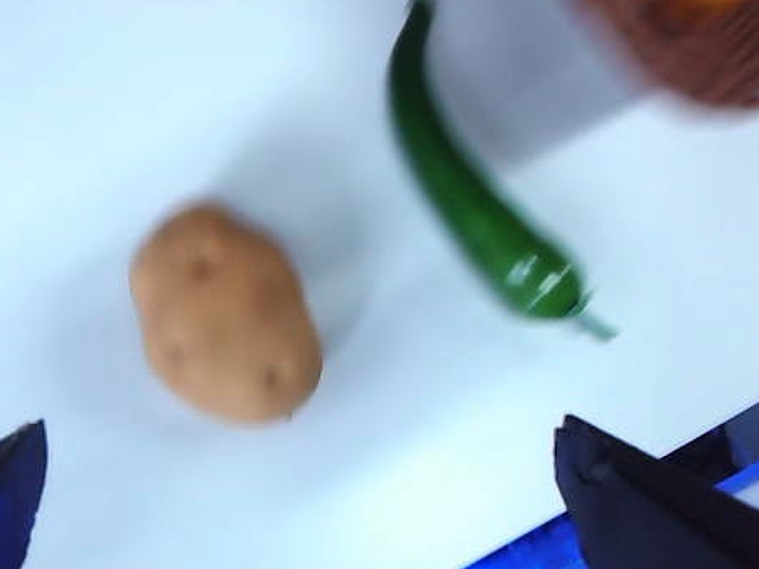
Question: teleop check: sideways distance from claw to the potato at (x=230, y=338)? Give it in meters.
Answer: 0.026 left

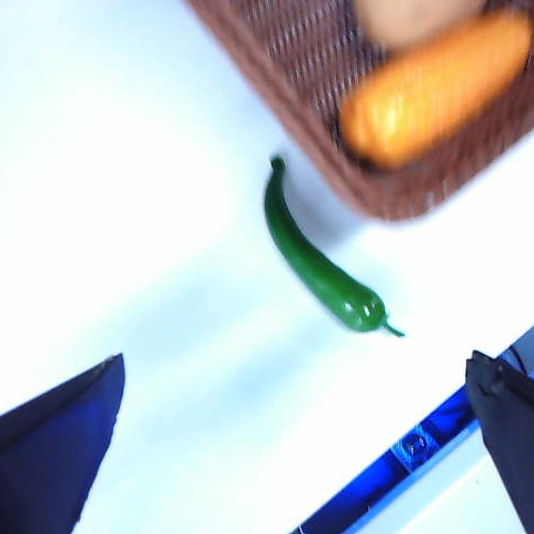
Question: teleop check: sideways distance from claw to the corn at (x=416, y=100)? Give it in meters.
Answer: 0.068 right

